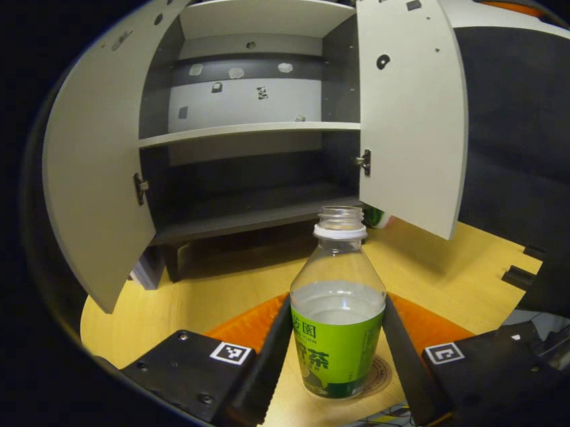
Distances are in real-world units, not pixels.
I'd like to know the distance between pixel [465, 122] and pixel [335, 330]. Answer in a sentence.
My estimate is 0.302 meters.
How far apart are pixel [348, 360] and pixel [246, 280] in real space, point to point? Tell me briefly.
Around 0.332 meters.
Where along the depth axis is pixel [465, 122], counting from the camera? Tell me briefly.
About 0.180 meters.
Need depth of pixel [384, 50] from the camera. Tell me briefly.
Close to 0.268 meters.
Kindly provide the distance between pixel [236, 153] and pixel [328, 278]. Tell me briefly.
Around 0.587 meters.
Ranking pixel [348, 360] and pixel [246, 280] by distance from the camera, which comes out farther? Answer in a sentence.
Pixel [246, 280] is the farther one.
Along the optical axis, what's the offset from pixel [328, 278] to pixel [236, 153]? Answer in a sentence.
I'd say 0.506 meters.
